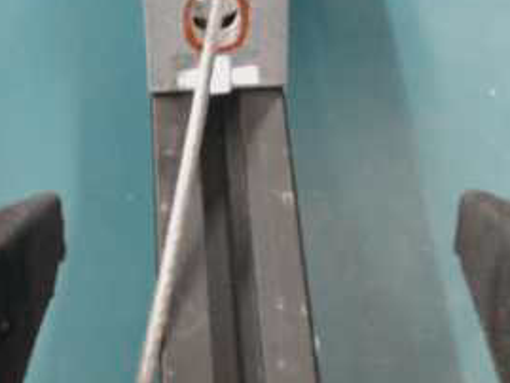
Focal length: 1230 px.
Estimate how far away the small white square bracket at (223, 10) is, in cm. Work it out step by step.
Real size ≈ 1.9 cm
Endpoints: (145, 14), (287, 7)
Apparent size = √((287 − 145)² + (14 − 7)²) = 142 px
Depth = focal length × real size / apparent size = 1230 × 1.9 / 142 = 16.5 cm
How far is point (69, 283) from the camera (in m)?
0.203
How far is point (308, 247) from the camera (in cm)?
20.9
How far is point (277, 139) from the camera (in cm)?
17.5
